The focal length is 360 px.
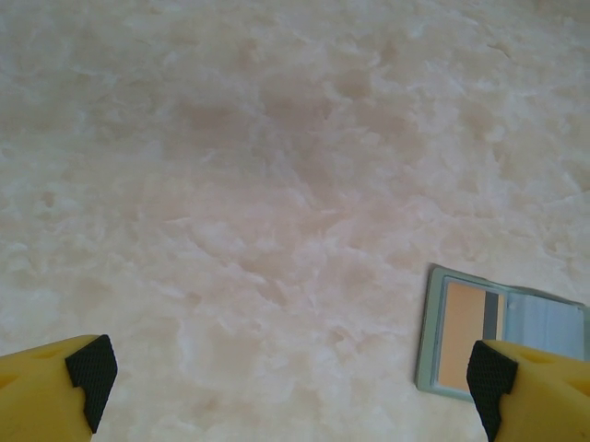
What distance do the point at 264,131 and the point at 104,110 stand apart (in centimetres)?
14.3

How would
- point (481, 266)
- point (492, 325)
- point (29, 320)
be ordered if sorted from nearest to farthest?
point (29, 320) → point (492, 325) → point (481, 266)

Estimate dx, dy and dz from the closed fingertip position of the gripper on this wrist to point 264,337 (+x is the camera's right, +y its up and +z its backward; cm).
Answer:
(-2.1, -5.8, -20.0)

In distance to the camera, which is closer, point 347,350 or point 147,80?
point 347,350

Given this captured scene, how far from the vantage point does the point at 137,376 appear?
0.904 feet

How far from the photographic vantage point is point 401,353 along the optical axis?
0.30 m

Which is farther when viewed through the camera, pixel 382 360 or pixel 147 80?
pixel 147 80

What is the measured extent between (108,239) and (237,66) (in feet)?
0.65

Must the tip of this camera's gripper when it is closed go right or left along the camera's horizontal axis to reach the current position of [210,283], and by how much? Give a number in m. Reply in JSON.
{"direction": "left", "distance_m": 0.065}

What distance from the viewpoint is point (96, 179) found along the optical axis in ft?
1.01

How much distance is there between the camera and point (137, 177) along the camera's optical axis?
0.31m

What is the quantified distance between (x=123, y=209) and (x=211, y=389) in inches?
6.41

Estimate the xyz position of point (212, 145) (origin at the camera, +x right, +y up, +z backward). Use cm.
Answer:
(-6.9, 7.1, -32.7)

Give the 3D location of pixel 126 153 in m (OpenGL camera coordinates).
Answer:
(-0.142, 0.062, -0.315)

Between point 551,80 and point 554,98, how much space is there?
22mm

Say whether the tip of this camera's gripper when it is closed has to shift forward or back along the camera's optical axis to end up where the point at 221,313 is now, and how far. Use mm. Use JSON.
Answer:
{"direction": "forward", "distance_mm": 200}

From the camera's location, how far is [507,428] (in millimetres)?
79

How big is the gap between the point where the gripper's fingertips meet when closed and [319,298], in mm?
216

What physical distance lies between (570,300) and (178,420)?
360mm

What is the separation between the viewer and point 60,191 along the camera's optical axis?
0.30 metres

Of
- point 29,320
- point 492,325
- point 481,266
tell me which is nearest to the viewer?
point 29,320

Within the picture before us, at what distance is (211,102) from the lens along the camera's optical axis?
336mm

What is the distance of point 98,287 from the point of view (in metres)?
0.29

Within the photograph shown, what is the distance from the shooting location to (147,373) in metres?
0.28

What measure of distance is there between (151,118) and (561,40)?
454 millimetres

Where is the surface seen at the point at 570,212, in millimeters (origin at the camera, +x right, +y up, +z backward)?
(280, 12, -356)

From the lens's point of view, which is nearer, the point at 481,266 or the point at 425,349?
the point at 425,349
